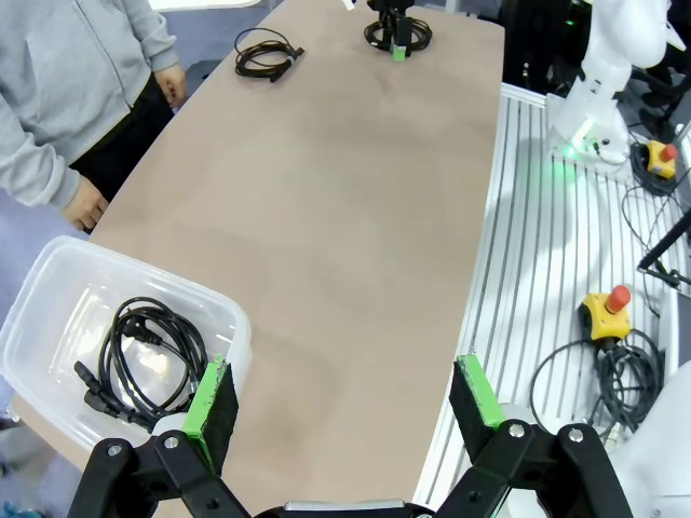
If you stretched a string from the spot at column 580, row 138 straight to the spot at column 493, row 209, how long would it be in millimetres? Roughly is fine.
About 319 millimetres.

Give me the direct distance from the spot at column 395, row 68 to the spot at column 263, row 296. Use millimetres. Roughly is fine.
About 532 millimetres.

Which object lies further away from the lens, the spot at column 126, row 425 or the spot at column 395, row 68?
The spot at column 395, row 68.

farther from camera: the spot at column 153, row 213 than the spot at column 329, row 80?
No.

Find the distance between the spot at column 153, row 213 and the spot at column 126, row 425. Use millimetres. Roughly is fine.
About 333 millimetres.

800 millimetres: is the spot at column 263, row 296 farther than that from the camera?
No.

